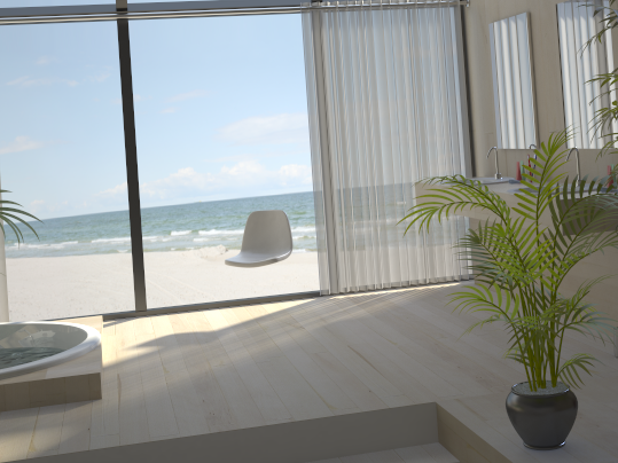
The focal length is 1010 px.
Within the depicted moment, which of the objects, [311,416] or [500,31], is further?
[500,31]

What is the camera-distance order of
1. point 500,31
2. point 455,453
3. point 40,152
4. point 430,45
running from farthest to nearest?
1. point 40,152
2. point 430,45
3. point 500,31
4. point 455,453

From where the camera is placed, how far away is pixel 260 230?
697 cm

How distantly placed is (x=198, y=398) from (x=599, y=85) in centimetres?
269

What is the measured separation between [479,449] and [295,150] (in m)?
13.7

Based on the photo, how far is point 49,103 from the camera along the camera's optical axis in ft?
54.9

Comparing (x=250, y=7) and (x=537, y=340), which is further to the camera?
(x=250, y=7)

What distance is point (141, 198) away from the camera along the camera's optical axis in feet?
56.5

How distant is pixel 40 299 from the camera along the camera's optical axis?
1694 centimetres

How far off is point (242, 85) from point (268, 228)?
10.7 m

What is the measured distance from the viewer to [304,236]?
1758cm

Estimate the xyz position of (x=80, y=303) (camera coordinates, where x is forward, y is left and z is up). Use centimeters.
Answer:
(1714, 373, -115)

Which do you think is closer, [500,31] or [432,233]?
[500,31]

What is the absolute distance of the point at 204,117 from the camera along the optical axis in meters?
17.3

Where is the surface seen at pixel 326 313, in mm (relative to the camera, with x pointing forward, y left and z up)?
(6716, -115, -526)

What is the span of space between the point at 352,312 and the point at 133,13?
2490mm

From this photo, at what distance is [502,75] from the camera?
22.1 feet

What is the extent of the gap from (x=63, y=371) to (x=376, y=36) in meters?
3.43

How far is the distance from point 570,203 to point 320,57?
2.74 meters

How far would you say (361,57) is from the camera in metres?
7.20

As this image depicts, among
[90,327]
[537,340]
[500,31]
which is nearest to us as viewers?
[537,340]

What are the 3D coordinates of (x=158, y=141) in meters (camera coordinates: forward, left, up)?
(17.22, 2.53, 1.52)

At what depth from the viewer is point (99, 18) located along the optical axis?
22.3 feet
